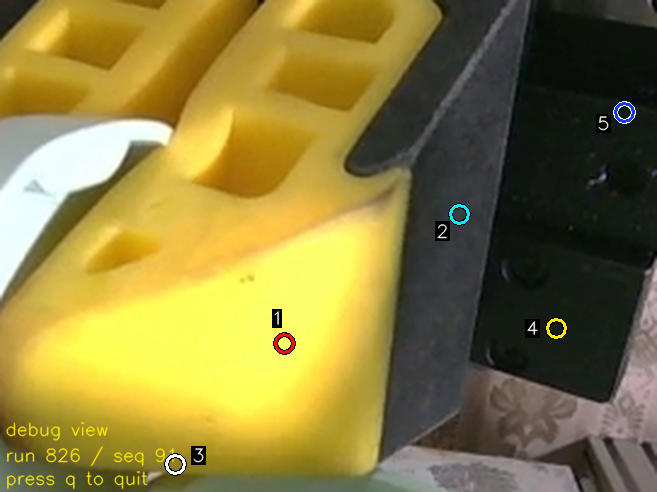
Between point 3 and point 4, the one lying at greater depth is point 4.
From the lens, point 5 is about 0.13 meters away.
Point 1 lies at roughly 0.08 meters from the camera.
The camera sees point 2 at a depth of 0.10 meters.
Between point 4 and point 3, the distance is 0.07 meters.
